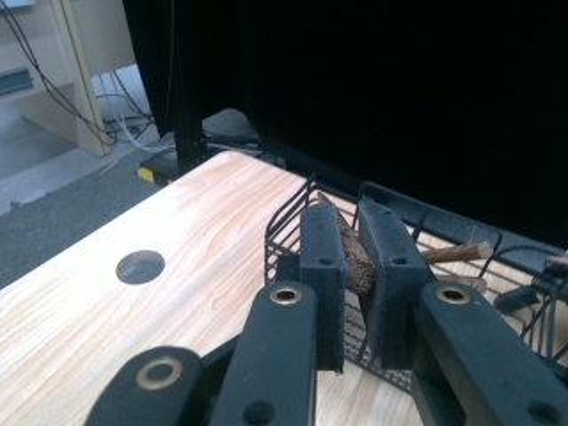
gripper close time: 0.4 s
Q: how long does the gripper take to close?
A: The gripper close time is given as 0.4 s.
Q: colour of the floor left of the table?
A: grey
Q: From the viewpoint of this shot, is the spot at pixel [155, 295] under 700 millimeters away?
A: yes
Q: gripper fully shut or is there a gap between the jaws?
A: partly open, there's a gap
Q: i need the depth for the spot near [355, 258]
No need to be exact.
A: approx. 89 millimeters
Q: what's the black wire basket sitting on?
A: the light wood tabletop
